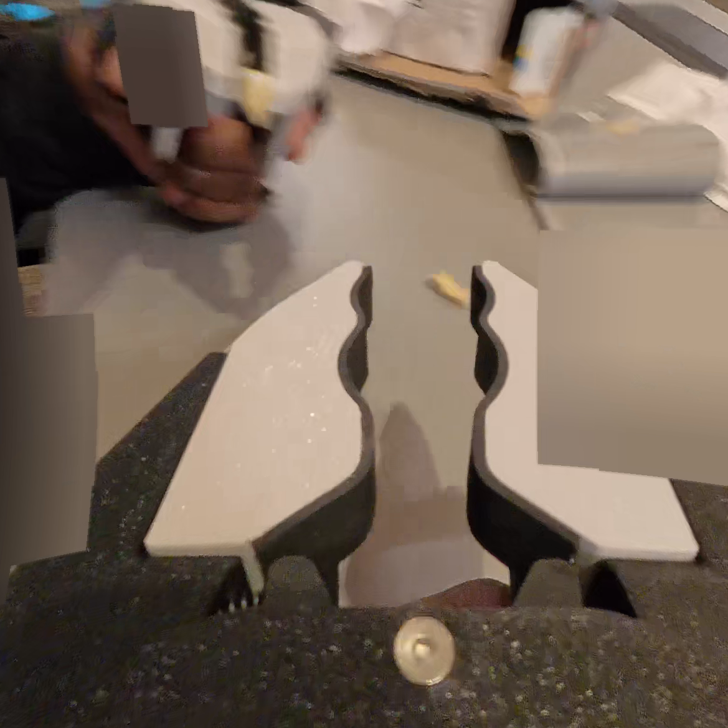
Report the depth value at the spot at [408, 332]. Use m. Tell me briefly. Seen from the camera, the spot at [408, 332] lies at a depth of 0.247 m.
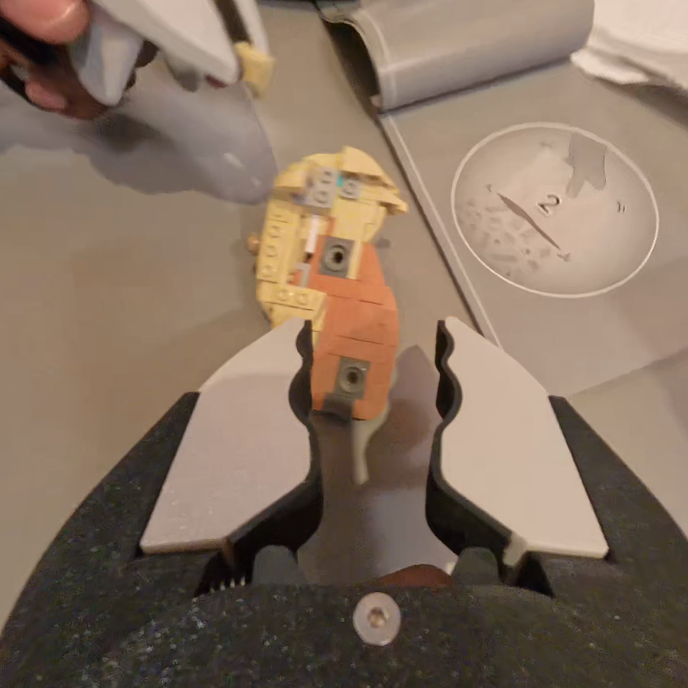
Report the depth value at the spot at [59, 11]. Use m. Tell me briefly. Seen from the camera, the spot at [59, 11] lies at a depth of 0.133 m.
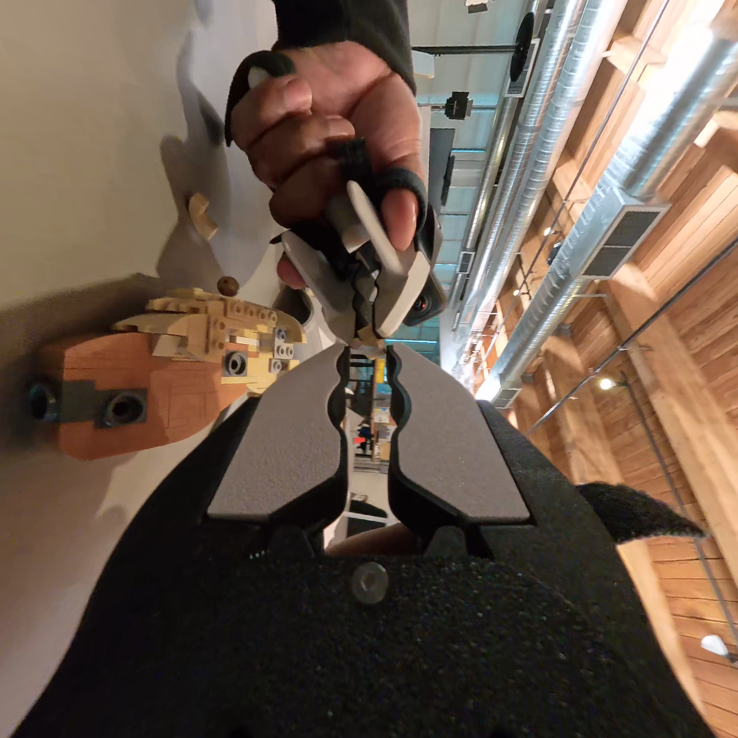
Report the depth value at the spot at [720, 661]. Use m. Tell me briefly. Seen from the camera, the spot at [720, 661] lies at a depth of 2.214 m.
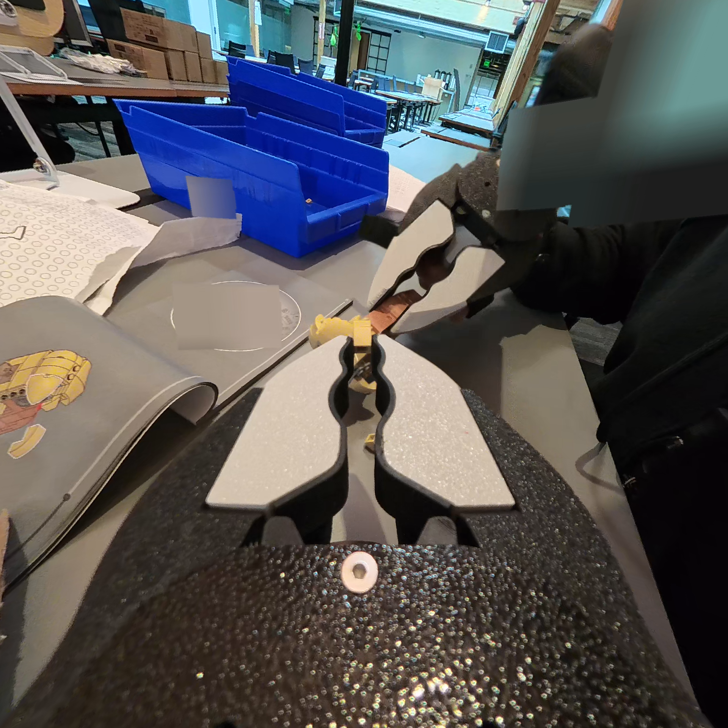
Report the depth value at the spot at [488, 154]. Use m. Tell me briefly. Seen from the camera, the spot at [488, 154] lies at a depth of 0.221 m.
